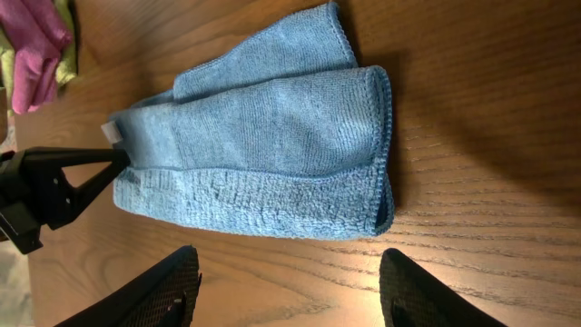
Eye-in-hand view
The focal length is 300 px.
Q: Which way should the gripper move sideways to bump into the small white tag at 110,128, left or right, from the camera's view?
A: left
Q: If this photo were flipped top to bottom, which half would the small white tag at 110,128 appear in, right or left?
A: left
